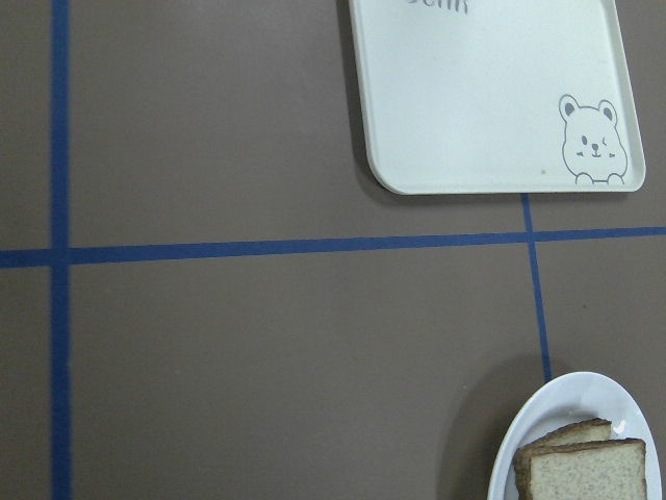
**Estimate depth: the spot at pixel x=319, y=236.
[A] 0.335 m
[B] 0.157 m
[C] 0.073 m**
A

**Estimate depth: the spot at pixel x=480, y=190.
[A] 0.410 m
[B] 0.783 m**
A

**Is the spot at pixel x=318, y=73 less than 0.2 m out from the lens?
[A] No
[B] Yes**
A

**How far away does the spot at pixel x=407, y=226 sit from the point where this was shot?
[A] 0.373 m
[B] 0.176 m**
A

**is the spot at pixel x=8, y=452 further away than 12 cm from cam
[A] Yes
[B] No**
A

